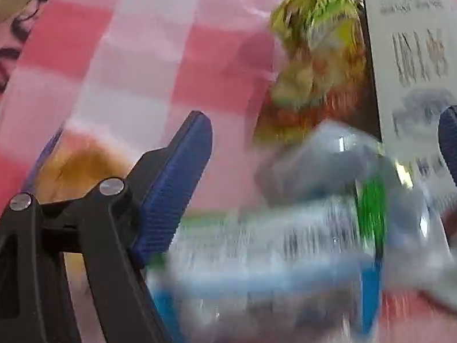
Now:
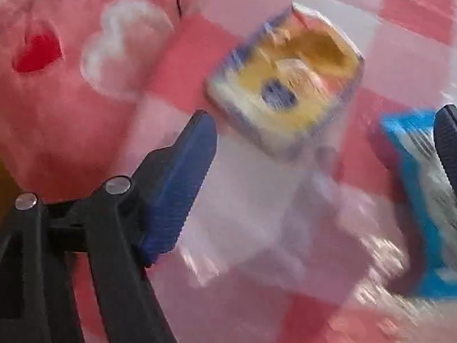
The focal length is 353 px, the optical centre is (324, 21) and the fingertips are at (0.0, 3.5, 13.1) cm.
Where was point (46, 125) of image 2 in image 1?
out of view
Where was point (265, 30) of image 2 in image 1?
[43, 159]
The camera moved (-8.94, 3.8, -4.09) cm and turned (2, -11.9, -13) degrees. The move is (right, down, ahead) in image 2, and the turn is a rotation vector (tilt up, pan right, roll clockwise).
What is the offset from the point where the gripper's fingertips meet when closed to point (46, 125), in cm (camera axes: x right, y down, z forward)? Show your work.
Match in image 1: out of view, so can't triangulate
Estimated depth ≈ 19.7 cm
Right of the camera ≈ -21.1 cm
Down from the camera ≈ 7.9 cm
From the fingertips = (right, down, depth) - fingertips = (-21.1, 7.9, 19.7) - (0.0, 3.5, 13.1) = (-21.1, 4.4, 6.6) cm
Between the fingers? no
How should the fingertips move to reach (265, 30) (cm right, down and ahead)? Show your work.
Match in image 1: (43, 159)
Lens distortion: too large to triangulate
Estimated depth ≈ 18.6 cm
Right of the camera = (x - centre x) × depth / focal length = (265 - 324) × 18.6 / 353 = -3.1 cm
Down from the camera = (y - centre y) × depth / focal length = (30 - 21) × 18.6 / 353 = 0.5 cm
From the fingertips = (right, down, depth) - fingertips = (-3.1, 0.5, 18.6) - (0.0, 3.5, 13.1) = (-3.1, -3.0, 5.5) cm
Between the fingers? no
